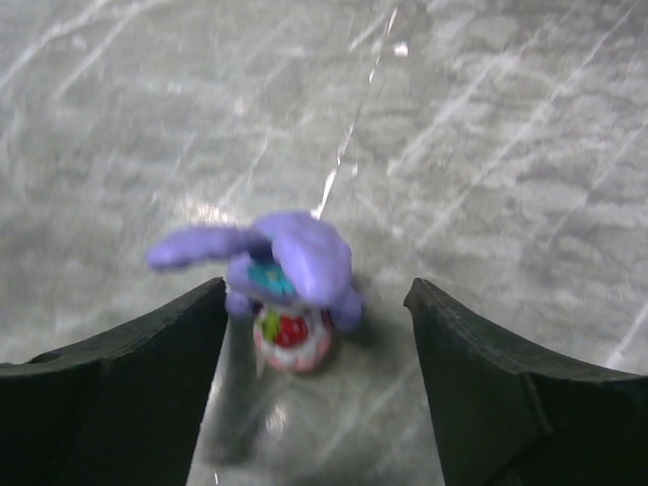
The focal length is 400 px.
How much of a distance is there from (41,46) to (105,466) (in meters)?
0.213

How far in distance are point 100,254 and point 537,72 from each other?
0.664 feet

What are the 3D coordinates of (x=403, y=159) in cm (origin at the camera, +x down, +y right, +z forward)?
(-3.4, 3.0, 16.6)

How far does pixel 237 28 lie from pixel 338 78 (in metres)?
0.057

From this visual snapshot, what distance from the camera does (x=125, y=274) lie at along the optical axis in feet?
0.543

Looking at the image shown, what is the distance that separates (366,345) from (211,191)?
0.091 metres

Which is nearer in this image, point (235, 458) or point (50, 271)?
point (235, 458)

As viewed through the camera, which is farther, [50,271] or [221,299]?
[50,271]

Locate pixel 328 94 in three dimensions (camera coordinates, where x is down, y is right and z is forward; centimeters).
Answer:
(-6.5, -0.2, 17.6)

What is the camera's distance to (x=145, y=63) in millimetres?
189

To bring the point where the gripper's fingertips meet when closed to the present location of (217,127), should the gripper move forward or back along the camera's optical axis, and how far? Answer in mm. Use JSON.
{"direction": "forward", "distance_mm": 28}

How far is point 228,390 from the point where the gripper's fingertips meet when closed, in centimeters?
5.1

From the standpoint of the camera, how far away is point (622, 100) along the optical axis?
16.3 centimetres

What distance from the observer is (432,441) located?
14.0 centimetres

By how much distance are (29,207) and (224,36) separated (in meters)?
0.119

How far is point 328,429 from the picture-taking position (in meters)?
0.144

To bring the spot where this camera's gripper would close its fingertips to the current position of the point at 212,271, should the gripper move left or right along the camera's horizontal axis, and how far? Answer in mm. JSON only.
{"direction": "left", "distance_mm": 44}

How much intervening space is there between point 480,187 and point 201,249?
0.123 meters

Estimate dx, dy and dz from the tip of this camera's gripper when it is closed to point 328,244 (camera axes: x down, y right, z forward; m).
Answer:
(-0.018, 0.005, -0.071)

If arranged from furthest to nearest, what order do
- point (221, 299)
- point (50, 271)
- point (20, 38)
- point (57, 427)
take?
point (20, 38), point (50, 271), point (221, 299), point (57, 427)

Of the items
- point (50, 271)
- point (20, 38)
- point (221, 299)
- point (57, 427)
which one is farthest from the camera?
point (20, 38)

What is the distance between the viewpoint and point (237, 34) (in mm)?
188

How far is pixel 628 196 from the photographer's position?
15.3cm

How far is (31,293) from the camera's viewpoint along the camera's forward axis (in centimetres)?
16.8

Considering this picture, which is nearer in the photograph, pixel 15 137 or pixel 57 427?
pixel 57 427

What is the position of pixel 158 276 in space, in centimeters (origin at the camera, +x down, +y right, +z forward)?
(1.5, -7.2, 16.4)

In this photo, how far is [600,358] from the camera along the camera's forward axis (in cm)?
14.1
